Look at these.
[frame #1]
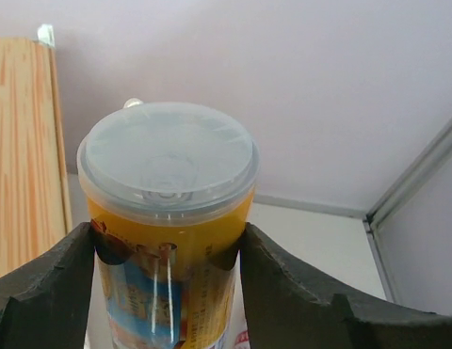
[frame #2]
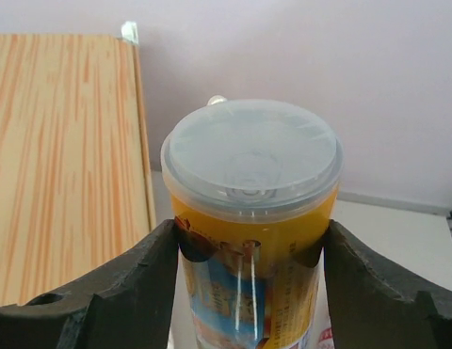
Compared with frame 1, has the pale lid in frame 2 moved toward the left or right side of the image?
right

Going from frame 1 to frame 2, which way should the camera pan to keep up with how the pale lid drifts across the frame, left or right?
right

